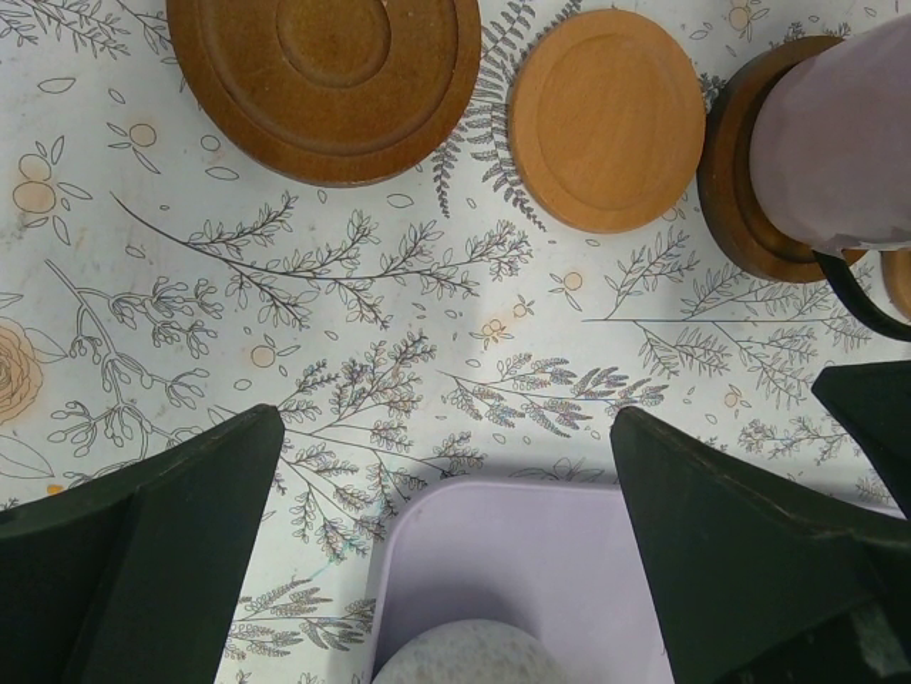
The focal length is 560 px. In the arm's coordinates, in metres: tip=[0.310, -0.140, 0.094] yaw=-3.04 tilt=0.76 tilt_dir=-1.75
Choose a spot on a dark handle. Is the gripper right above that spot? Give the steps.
Dark handle: pixel (836, 271)
Spot straight below the gripper: (395, 364)
Error right in the image ≈ 0.182 m
Error up in the image ≈ 0.039 m
Image right, in the arm's axes = (cos(yaw), sin(yaw)) = (cos(-3.04), sin(-3.04)) = (-0.995, -0.101)
Image up, in the arm's axes = (-sin(yaw), cos(yaw)) = (0.101, -0.995)
Move = error right · image right + error up · image up = 0.182 · (-0.995, -0.101) + 0.039 · (0.101, -0.995) = (-0.177, -0.057) m
New position = tip + move = (0.310, -0.140) + (-0.177, -0.057) = (0.133, -0.197) m
Distance to move = √((-0.177)² + (-0.057)²) = 0.186 m
Lined up (within 0.02 m)? 0.186 ≥ 0.02, so no
